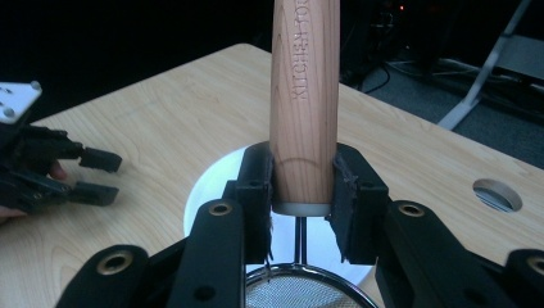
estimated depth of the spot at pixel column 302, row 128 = 9.2 cm
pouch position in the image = not in frame
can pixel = not found
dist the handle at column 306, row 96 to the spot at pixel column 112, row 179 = 33.7 cm
